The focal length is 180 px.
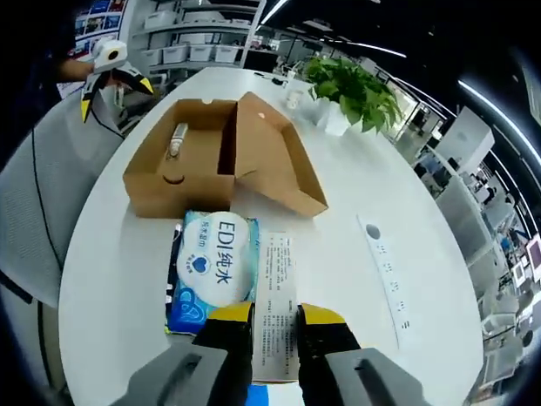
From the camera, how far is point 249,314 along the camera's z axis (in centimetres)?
8.8

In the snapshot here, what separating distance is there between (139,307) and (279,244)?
0.197 meters

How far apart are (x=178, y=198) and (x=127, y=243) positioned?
0.362 ft

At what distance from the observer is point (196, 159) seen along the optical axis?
1.162ft

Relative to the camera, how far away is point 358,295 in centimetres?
24.5

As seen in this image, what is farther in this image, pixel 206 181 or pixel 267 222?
pixel 267 222

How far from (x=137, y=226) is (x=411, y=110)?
23.934ft

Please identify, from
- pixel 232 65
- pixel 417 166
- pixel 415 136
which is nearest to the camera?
pixel 232 65

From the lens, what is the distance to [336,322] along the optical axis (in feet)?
0.245

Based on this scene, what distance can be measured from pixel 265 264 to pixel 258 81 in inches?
47.19

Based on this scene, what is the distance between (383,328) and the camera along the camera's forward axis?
0.694ft

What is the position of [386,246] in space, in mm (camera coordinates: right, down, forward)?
(251, 89, 334)

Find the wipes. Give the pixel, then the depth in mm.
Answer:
(213, 269), 158 mm

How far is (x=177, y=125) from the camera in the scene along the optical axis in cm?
39.3

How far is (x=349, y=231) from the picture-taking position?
33.3 centimetres

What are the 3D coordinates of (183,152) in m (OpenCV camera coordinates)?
(-0.190, -0.114, 0.360)

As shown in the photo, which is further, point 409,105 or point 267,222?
point 409,105

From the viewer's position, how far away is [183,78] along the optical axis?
6.528 feet

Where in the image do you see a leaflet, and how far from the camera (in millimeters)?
[275, 294], 107 millimeters
